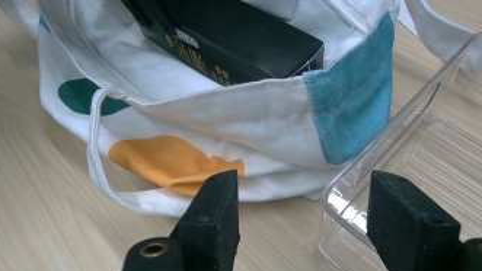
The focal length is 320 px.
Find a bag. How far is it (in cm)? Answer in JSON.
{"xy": [200, 112], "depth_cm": 18.0}
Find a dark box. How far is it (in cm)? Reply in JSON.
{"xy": [236, 42], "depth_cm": 22.6}
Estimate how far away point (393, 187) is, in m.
0.088
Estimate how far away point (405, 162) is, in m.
0.238
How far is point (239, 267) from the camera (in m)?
0.208
